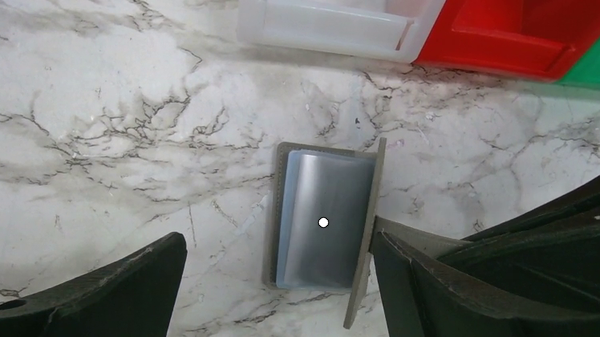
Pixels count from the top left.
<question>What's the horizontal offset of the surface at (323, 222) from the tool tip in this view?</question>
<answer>right: 2.4 centimetres</answer>
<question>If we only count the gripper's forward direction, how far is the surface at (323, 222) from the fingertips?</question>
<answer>roughly 5.2 centimetres</answer>
